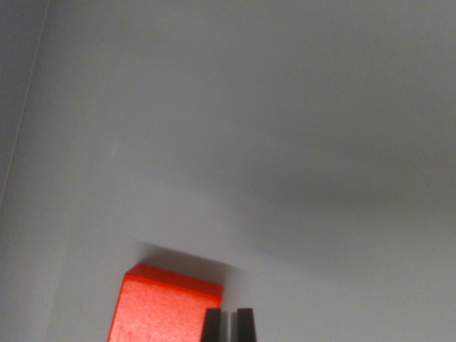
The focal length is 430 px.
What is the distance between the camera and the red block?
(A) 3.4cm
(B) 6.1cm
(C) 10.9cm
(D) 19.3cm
(D)
